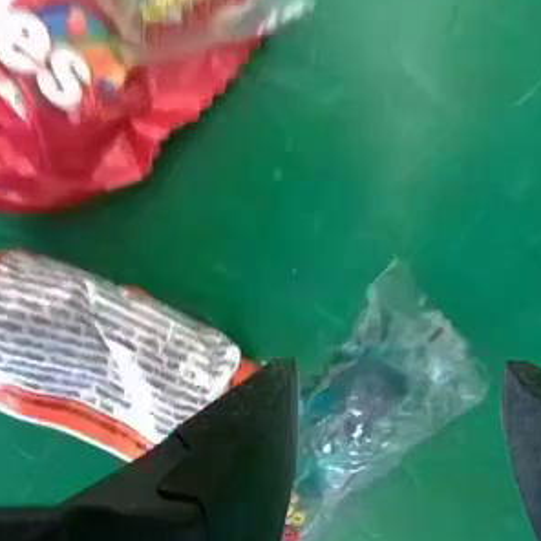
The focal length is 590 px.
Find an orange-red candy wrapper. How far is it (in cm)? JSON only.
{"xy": [0, 329], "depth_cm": 11.4}
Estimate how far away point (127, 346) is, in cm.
12.4
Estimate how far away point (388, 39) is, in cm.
12.9
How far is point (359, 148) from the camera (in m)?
0.13
